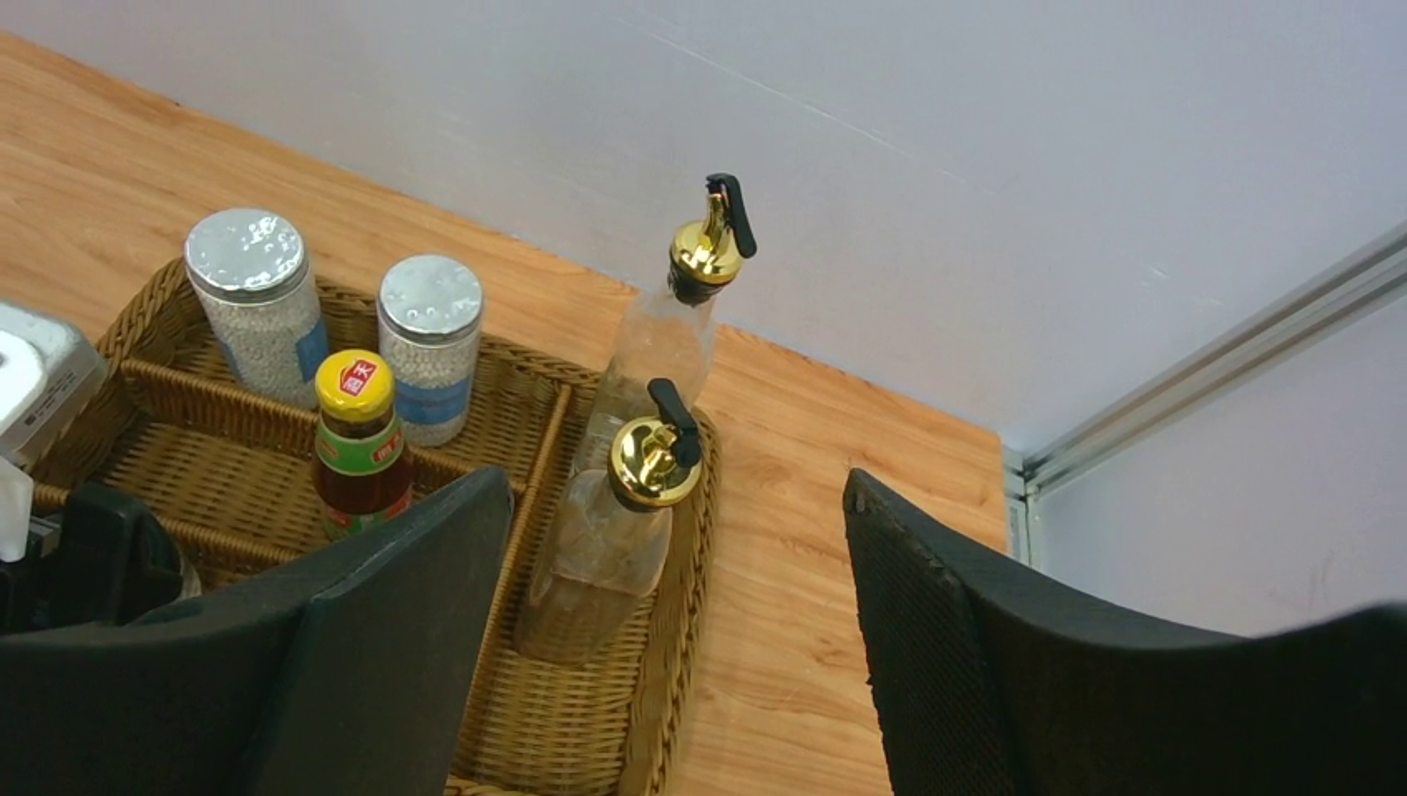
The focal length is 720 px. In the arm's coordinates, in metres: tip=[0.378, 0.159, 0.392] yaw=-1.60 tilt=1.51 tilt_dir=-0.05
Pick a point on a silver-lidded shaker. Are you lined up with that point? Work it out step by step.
Silver-lidded shaker: at (246, 252)
Spot straight below the gripper: (491, 764)
Error right in the picture ~ -0.182 m
Error up in the picture ~ 0.213 m
Picture right, in the arm's axes = (cos(yaw), sin(yaw)) = (cos(-1.60), sin(-1.60)) = (-0.029, -1.000)
Picture up, in the arm's axes = (-sin(yaw), cos(yaw)) = (1.000, -0.029)
Move = error right * picture right + error up * picture up = -0.182 * (-0.029, -1.000) + 0.213 * (1.000, -0.029) = (0.218, 0.176) m
Target = tip + move = (0.378, 0.159) + (0.218, 0.176) = (0.596, 0.335) m
Distance to move = sqrt(0.218**2 + 0.176**2) = 0.280 m
Lined up (within 0.02 m)? 0.280 >= 0.02, so no
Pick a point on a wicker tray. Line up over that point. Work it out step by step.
Wicker tray: at (564, 730)
Spot straight below the gripper: (491, 764)
Error right in the picture ~ 0.042 m
Error up in the picture ~ 0.022 m
Picture right, in the arm's axes = (cos(yaw), sin(yaw)) = (cos(-1.60), sin(-1.60)) = (-0.029, -1.000)
Picture up, in the arm's axes = (-sin(yaw), cos(yaw)) = (1.000, -0.029)
Move = error right * picture right + error up * picture up = 0.042 * (-0.029, -1.000) + 0.022 * (1.000, -0.029) = (0.021, -0.043) m
Target = tip + move = (0.378, 0.159) + (0.021, -0.043) = (0.399, 0.116) m
Distance to move = sqrt(0.021**2 + (-0.043)**2) = 0.048 m
Already lined up (within 0.02 m)? 0.048 >= 0.02, so no
